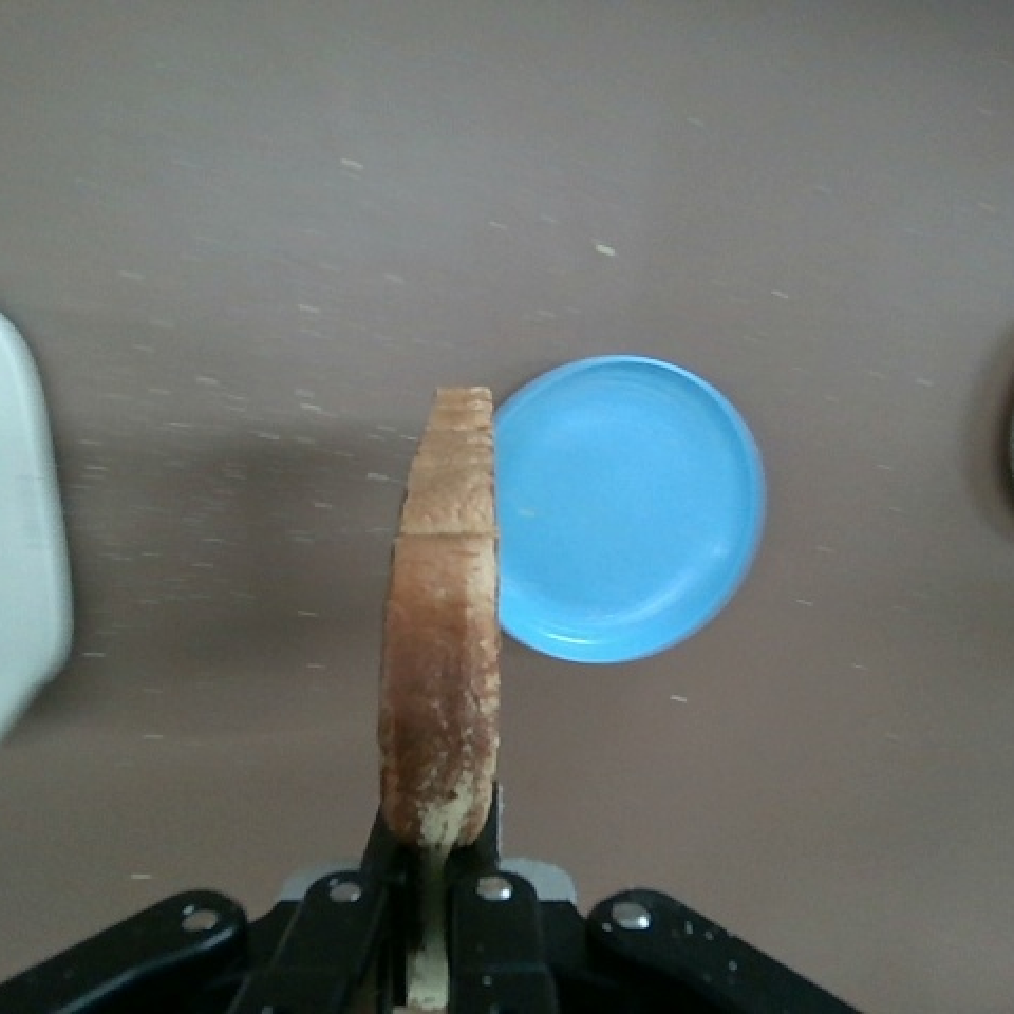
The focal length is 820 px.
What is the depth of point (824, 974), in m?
0.682
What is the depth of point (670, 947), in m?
0.101
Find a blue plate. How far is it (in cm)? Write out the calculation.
Location: (632, 480)
Edges: (630, 355), (630, 658)
Apparent span = 658 - 355 = 303 px
Physical span ≈ 19.5 cm
Depth = focal length × physical span / apparent span = 820 × 19.5 / 303 = 52.8 cm
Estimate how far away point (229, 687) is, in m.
0.511
